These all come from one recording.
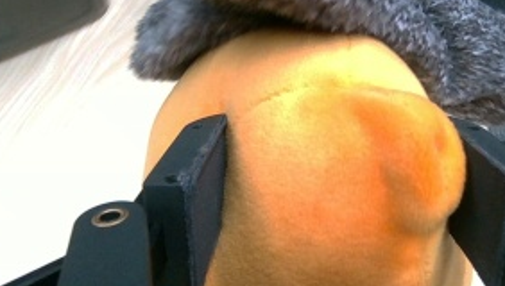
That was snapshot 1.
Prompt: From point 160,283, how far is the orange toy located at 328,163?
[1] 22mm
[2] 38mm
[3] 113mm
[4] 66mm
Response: 2

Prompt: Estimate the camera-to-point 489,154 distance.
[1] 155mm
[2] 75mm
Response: 2

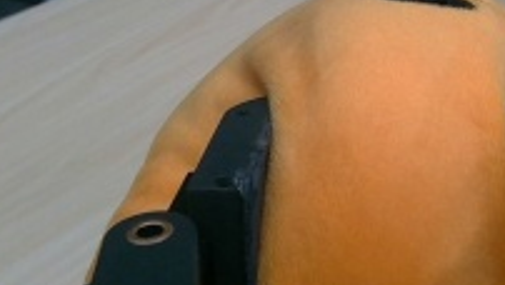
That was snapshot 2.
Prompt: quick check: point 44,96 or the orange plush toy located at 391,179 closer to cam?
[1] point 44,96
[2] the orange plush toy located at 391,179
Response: 2

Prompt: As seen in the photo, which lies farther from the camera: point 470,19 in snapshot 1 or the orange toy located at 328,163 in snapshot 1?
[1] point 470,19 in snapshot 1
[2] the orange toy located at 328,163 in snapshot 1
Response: 1

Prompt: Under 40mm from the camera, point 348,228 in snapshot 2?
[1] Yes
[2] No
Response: 2

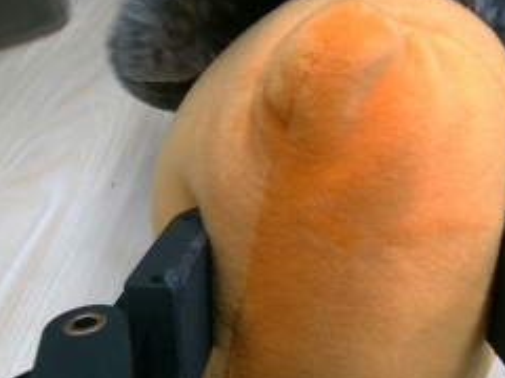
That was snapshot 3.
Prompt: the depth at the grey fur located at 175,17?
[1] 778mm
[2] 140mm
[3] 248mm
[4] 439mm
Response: 2

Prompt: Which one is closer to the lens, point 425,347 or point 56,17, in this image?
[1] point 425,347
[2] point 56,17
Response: 1

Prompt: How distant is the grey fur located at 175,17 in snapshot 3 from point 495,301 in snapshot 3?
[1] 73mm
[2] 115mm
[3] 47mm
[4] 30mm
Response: 2

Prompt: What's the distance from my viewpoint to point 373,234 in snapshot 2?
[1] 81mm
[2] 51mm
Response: 1

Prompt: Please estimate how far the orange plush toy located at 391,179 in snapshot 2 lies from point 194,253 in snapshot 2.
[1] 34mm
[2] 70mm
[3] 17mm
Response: 1

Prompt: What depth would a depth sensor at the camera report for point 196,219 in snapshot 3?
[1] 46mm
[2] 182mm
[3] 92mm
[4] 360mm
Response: 3

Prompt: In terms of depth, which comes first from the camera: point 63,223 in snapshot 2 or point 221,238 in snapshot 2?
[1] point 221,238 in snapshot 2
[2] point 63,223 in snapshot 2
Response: 1

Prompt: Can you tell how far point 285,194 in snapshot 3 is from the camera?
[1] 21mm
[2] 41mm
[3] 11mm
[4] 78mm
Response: 4

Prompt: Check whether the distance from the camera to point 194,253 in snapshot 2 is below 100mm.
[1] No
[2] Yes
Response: 2

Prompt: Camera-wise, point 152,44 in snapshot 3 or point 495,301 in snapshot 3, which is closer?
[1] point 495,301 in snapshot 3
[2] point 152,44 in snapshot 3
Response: 1

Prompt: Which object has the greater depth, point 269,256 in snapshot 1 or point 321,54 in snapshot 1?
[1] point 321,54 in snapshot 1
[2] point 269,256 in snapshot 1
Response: 1

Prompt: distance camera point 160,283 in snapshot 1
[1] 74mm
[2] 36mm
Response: 1

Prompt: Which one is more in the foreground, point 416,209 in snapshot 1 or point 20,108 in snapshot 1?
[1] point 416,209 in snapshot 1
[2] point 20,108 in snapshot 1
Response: 1

